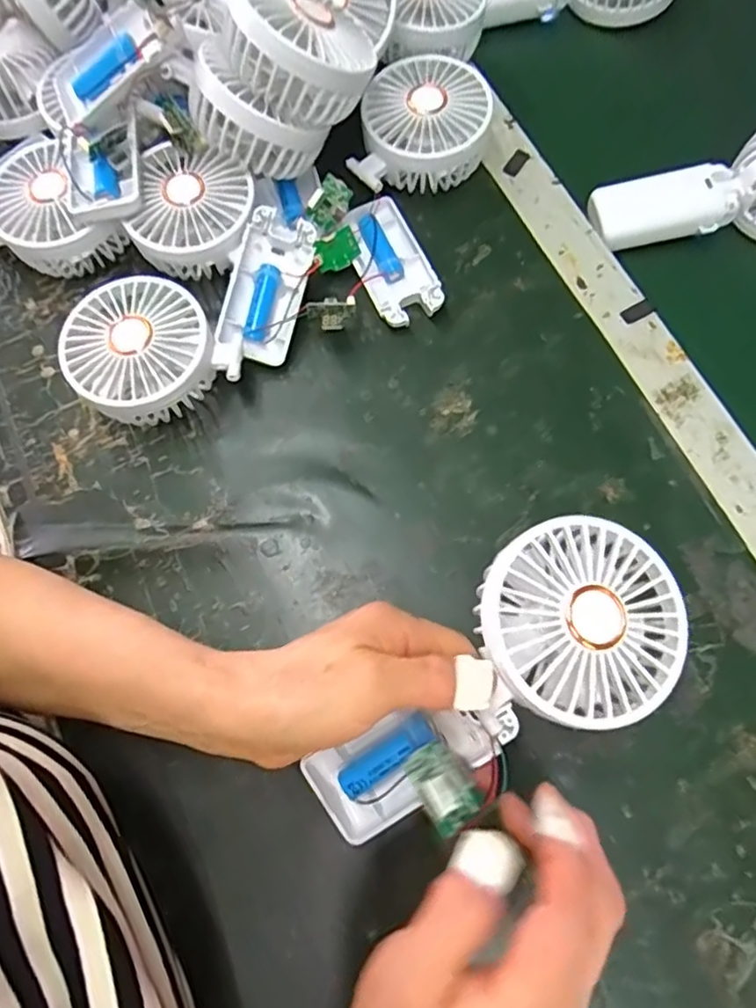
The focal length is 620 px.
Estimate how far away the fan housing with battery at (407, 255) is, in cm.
41.1
